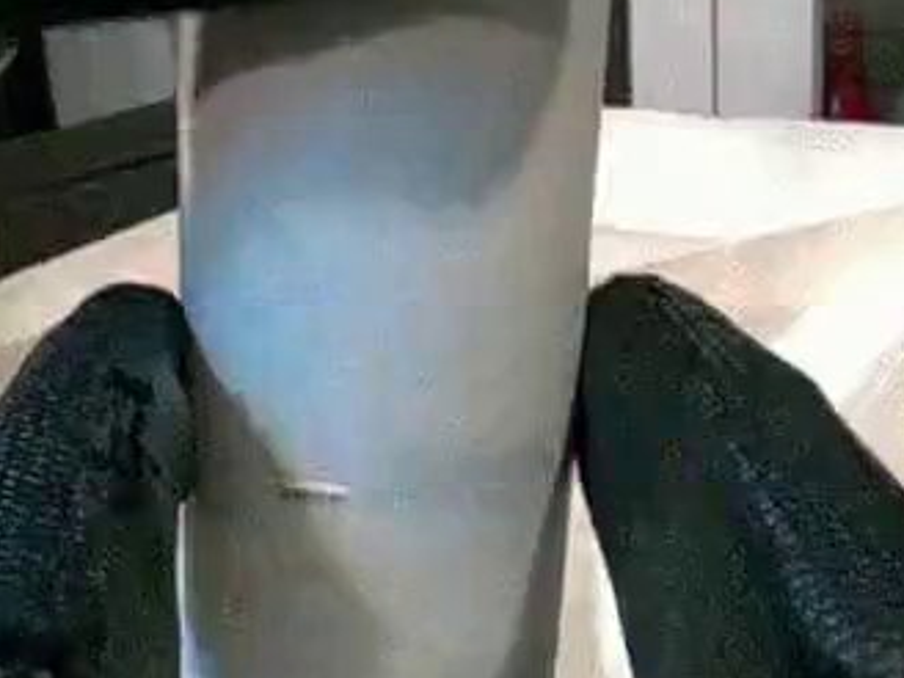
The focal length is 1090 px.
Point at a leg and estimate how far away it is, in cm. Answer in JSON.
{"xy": [378, 384], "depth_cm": 9.0}
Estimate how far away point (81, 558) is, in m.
0.071
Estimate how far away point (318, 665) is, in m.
0.097
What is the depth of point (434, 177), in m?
0.088
